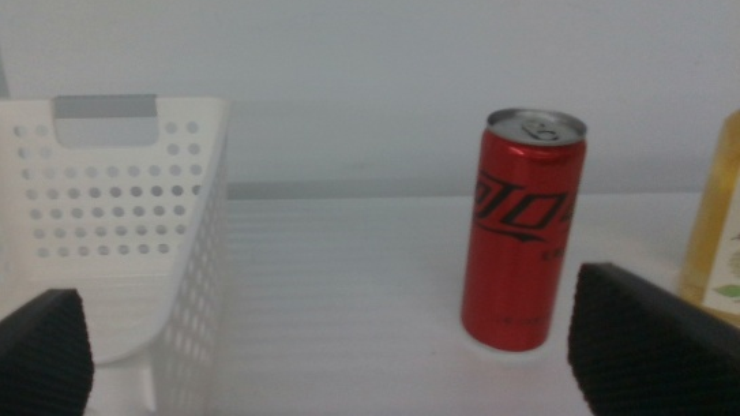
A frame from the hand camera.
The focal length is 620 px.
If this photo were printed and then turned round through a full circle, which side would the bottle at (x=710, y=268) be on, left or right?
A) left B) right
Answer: B
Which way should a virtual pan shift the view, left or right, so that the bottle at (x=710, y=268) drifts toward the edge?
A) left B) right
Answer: A
